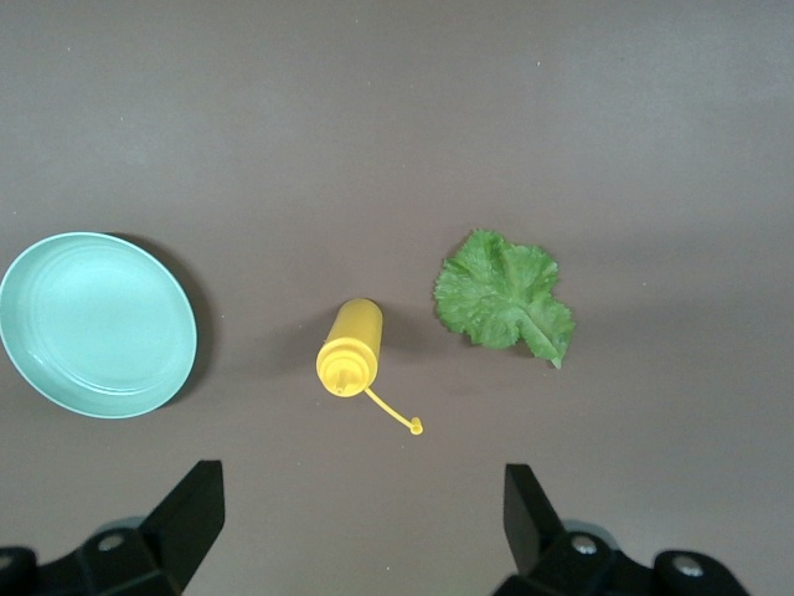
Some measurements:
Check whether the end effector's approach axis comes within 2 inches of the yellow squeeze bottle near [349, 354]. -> Yes.
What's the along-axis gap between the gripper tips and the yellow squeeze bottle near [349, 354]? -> Something like 19.7 centimetres.
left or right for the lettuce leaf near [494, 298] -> Looks like right.
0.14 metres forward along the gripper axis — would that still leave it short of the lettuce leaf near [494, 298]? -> Yes.
